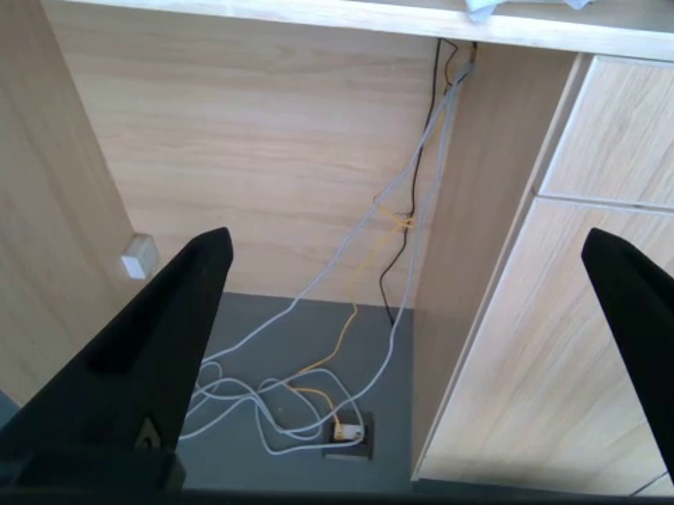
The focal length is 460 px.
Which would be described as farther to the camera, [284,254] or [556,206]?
[284,254]

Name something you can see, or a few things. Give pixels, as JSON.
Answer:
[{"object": "loose floor cables", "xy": [308, 393]}]

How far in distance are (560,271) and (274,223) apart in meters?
0.79

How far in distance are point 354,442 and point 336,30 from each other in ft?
2.83

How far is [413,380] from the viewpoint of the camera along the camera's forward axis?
112.4 centimetres

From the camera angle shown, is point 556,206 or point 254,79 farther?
point 254,79

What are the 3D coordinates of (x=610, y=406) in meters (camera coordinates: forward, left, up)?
(0.634, -0.396, -0.223)

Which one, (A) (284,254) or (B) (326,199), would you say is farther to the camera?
(A) (284,254)

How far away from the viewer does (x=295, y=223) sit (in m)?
1.14

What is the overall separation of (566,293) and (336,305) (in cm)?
85.2

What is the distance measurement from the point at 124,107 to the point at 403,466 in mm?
973

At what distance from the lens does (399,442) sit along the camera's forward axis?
1.07 metres

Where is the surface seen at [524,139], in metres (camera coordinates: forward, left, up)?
(0.441, -0.184, 0.110)

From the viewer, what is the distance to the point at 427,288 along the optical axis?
100.8cm

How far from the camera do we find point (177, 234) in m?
1.23

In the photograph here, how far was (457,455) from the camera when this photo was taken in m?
0.83

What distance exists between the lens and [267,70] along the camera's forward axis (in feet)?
2.89

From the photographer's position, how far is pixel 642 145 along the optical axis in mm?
350
